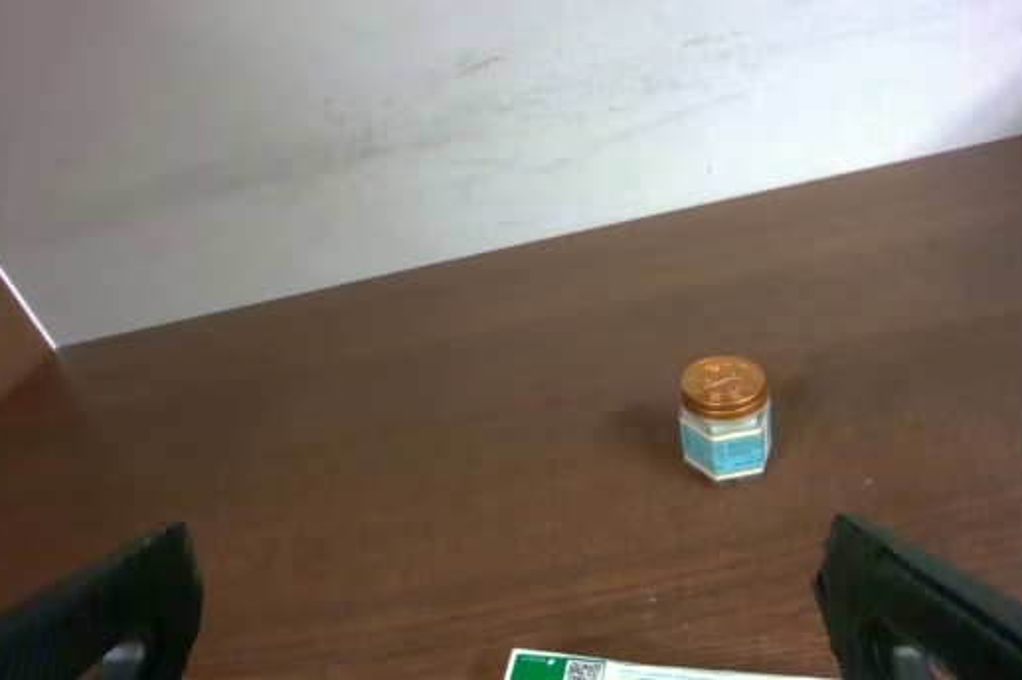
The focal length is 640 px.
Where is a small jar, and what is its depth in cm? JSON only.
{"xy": [726, 433], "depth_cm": 30.0}
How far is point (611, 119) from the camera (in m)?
0.574
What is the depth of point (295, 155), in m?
0.587
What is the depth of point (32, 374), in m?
0.635
